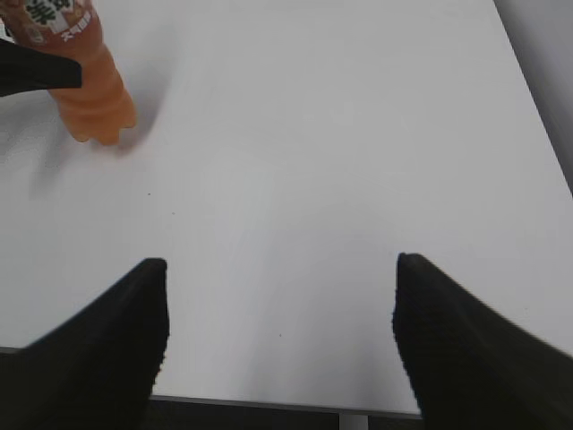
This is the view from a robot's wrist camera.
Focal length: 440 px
In the end effector frame, the vertical misalignment between the approach axis and the bottle at (56, 27) is 56 millimetres up.
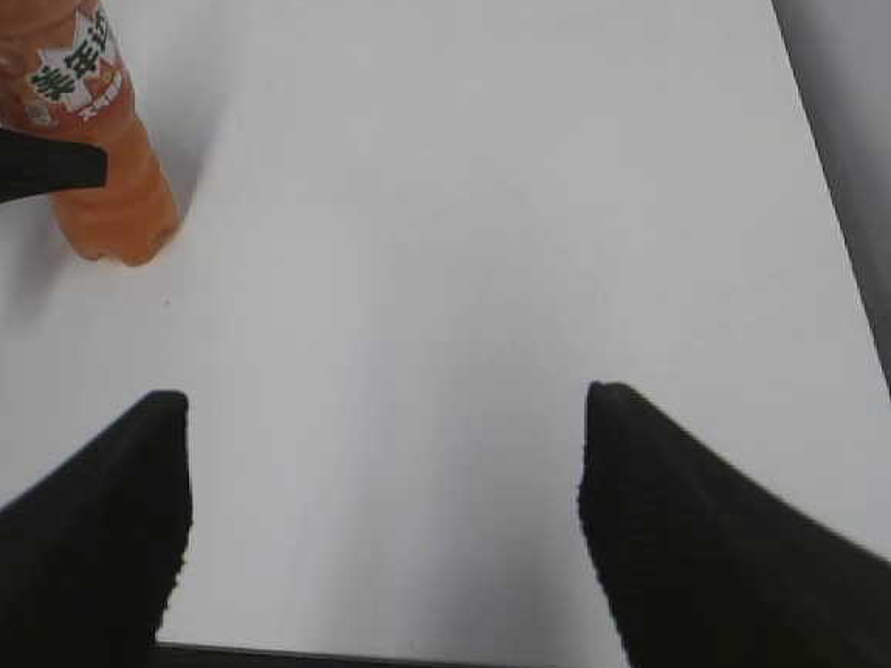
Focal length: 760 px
In the end effector frame, the vertical misalignment between the approach axis and the bottle at (17, 5) is 51 millimetres up.
